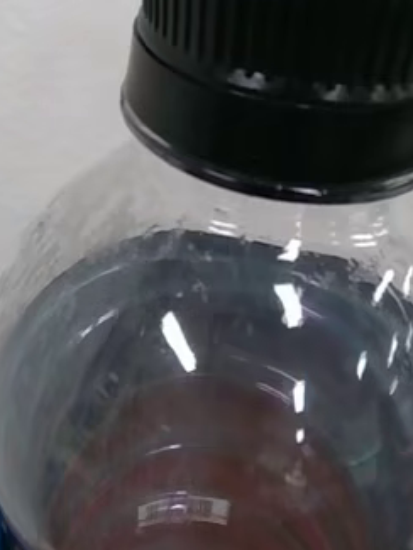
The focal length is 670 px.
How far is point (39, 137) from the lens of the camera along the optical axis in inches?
6.86

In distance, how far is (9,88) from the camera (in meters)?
0.165

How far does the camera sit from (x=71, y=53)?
165 millimetres

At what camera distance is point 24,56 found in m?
0.162

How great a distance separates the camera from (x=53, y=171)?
0.592 feet

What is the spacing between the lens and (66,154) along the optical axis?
0.179 m
